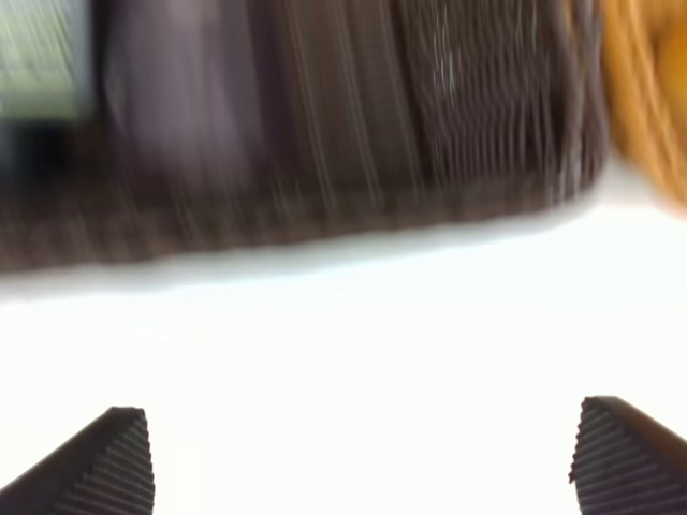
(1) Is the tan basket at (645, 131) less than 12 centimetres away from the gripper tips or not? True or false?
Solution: False.
